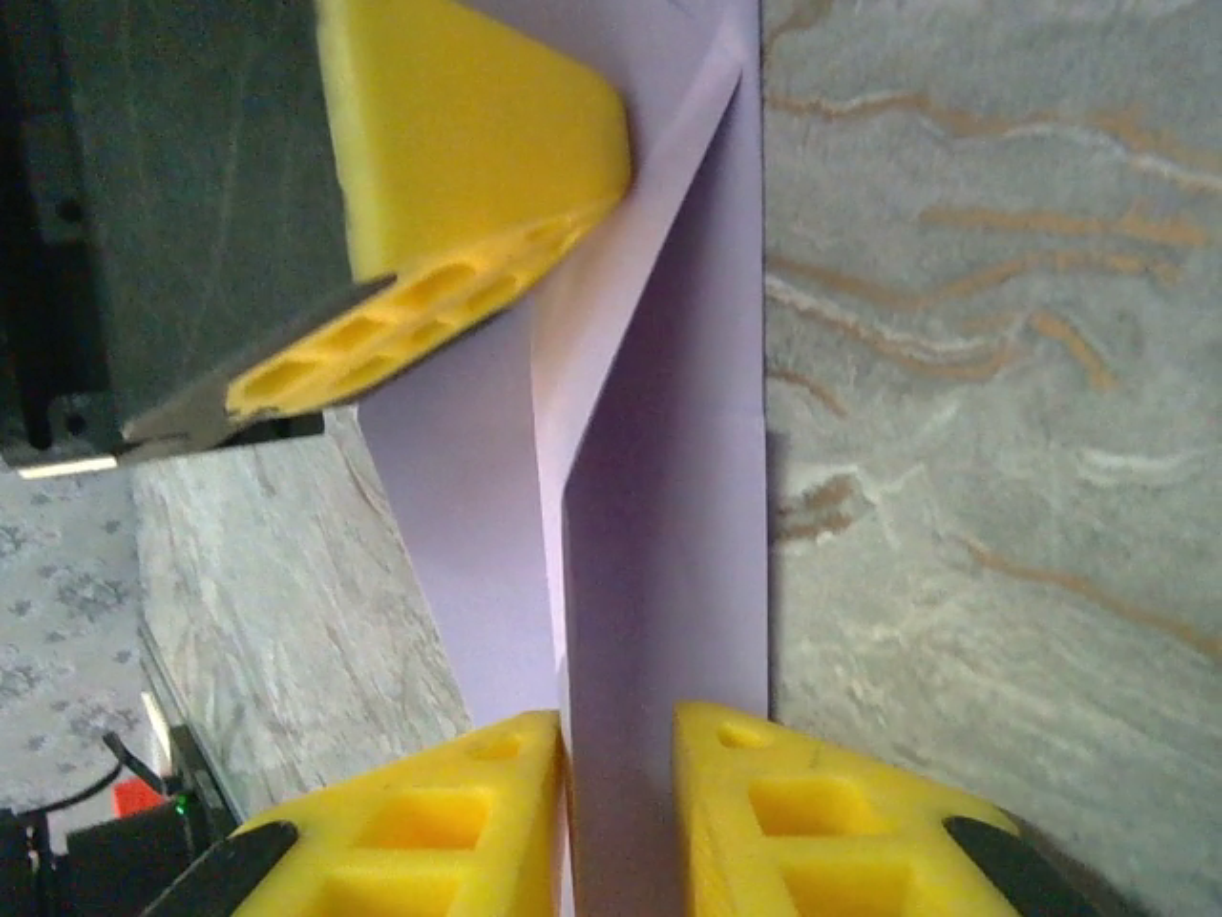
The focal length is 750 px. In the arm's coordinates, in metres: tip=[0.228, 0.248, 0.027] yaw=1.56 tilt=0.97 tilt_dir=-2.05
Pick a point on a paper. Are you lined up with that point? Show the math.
Paper: pixel (569, 459)
Spot straight below the gripper: (649, 732)
Gap right in the image ≈ -0.014 m
Gap up in the image ≈ 0.035 m
Image right, in the arm's axes = (cos(yaw), sin(yaw)) = (cos(1.56), sin(1.56)) = (0.011, 1.000)
Image up, in the arm's axes = (-sin(yaw), cos(yaw)) = (-1.000, 0.011)
Move = gap right × image right + gap up × image up = -0.014 × (0.011, 1.000) + 0.035 × (-1.000, 0.011) = (-0.035, -0.014) m
Target = tip + move = (0.228, 0.248) + (-0.035, -0.014) = (0.193, 0.234) m
Length of the move = √((-0.035)² + (-0.014)²) = 0.038 m
Lined up (within 0.02 m)? 0.038 ≥ 0.02, so no
